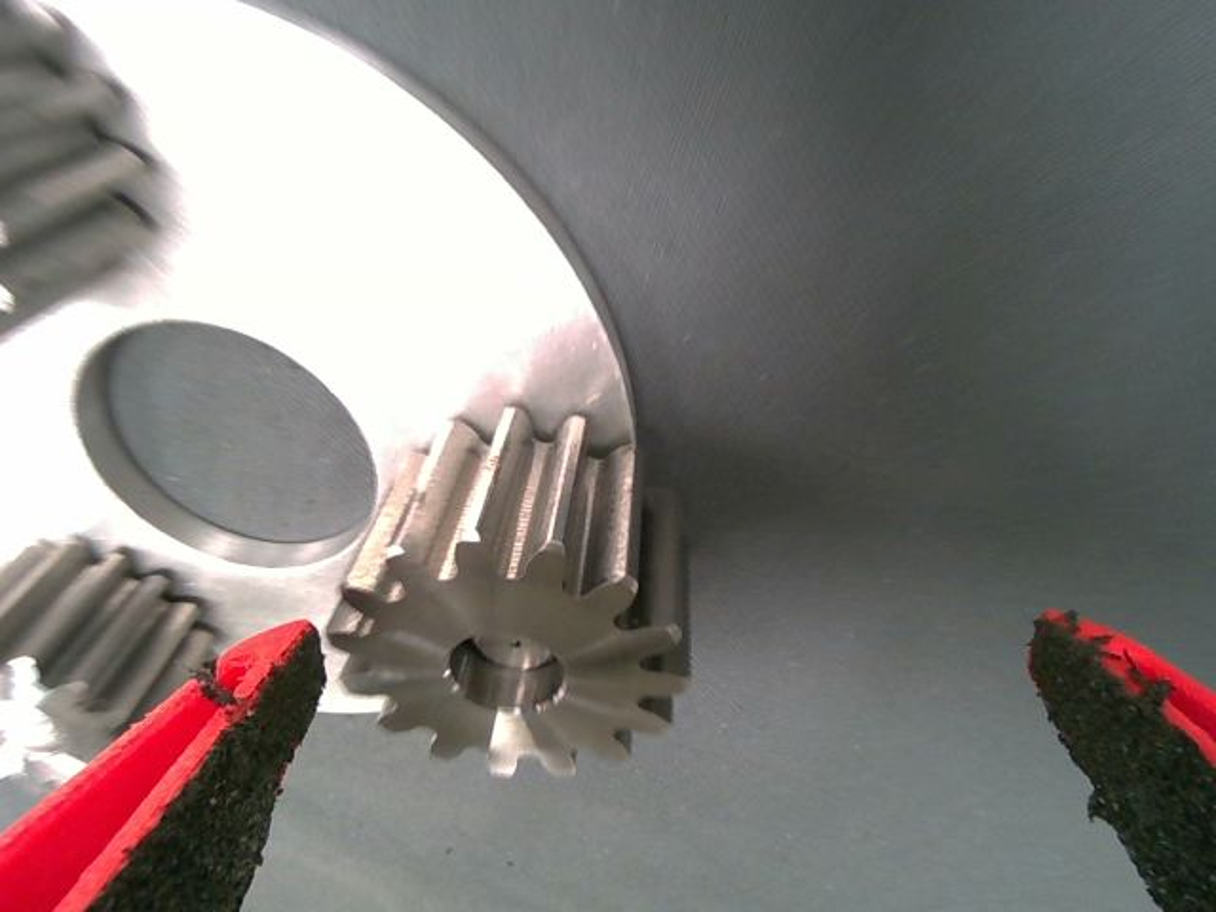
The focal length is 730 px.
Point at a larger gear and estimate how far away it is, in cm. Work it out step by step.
Pixel: (500, 626)
Endpoints: (373, 526), (680, 664)
Size in pixels = √((680 − 373)² + (664 − 526)²) = 337 px
True size ≈ 4.7 cm
Depth = focal length × true size / size in pixels = 730 × 4.7 / 337 = 10.2 cm
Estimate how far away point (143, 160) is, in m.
0.091
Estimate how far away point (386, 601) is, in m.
0.093
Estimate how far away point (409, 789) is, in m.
0.188
